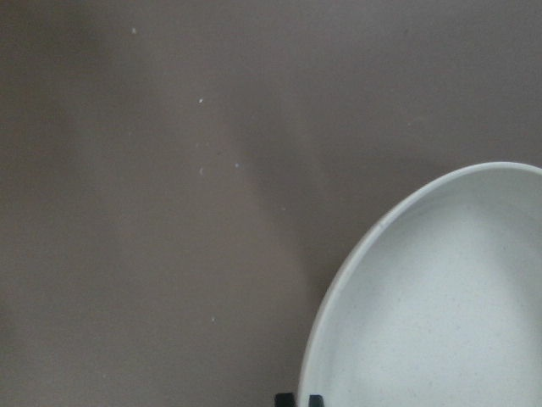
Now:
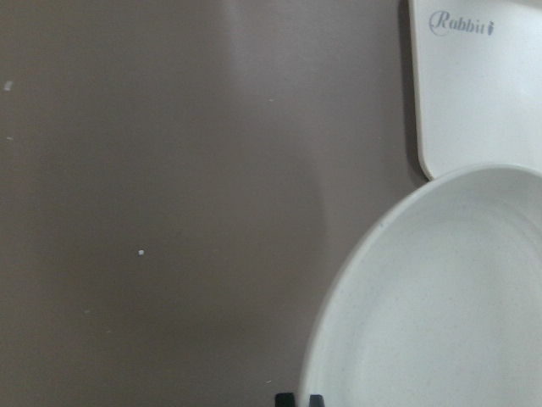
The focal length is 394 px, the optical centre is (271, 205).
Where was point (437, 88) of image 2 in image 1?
out of view
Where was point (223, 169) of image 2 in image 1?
out of view
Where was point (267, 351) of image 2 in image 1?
out of view
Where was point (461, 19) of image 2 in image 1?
out of view
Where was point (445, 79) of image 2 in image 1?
out of view
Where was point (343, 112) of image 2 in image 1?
out of view
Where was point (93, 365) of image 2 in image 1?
out of view
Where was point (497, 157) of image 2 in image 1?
out of view
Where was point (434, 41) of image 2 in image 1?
out of view
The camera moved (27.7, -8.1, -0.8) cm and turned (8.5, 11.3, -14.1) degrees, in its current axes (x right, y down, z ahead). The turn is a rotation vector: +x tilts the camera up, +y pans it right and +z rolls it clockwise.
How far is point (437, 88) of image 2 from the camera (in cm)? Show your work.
Match in image 1: out of view, so can't triangulate
Estimated depth ≈ 38.8 cm
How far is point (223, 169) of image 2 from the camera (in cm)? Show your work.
Match in image 1: out of view, so can't triangulate
Estimated depth ≈ 31.1 cm
